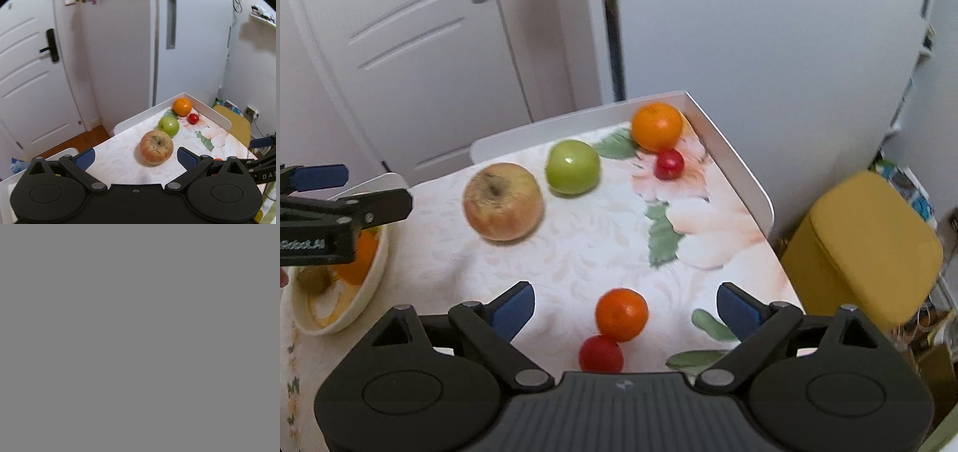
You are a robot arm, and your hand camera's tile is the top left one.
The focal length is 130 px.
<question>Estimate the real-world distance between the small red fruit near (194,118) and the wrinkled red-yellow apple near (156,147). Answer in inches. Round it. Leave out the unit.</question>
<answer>7</answer>
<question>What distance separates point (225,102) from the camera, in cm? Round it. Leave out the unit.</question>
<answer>104</answer>
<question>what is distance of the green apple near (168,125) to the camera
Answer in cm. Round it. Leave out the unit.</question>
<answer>29</answer>
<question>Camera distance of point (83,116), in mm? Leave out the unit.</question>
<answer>1225</answer>
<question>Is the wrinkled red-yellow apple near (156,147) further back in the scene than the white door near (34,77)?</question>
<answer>no</answer>
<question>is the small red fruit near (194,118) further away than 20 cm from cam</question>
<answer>yes</answer>
